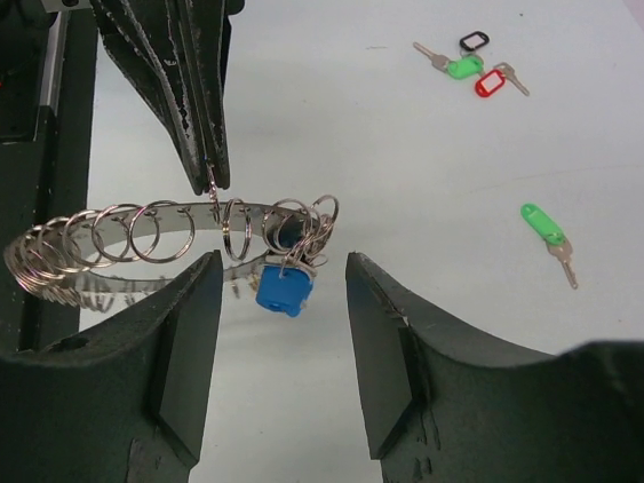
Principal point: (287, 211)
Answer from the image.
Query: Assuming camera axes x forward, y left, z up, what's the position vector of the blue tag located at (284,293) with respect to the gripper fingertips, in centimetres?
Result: (3.5, 0.0, -1.7)
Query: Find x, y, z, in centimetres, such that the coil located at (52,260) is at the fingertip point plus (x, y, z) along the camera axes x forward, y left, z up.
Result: (1.0, 8.3, -0.1)
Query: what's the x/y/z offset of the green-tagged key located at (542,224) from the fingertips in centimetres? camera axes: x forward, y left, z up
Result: (28.2, -24.9, 0.3)
